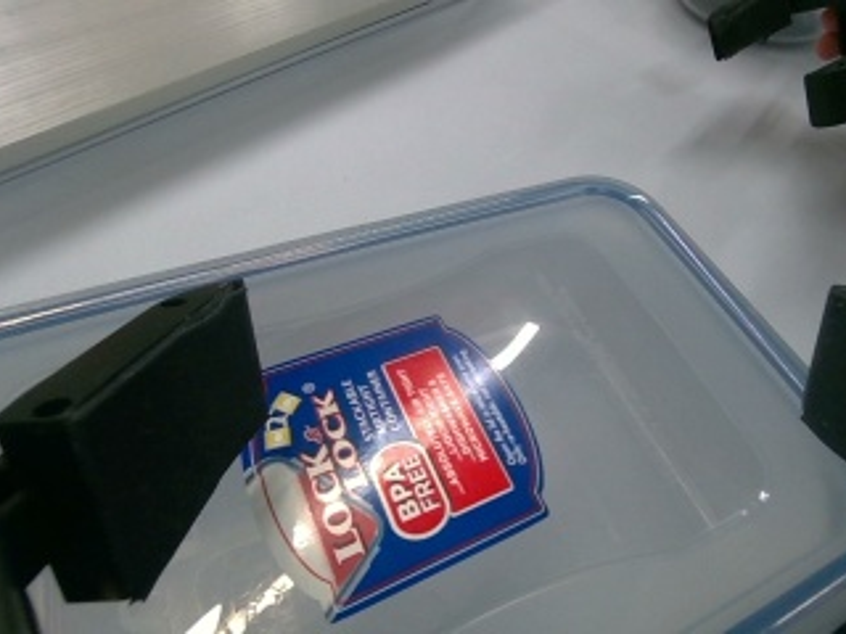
the blue-and-red label at (389, 458) width = 8.9 centimeters
estimated 3D distance, the container at (530, 376) to the blue-and-red label at (389, 458) = 5.9 centimeters
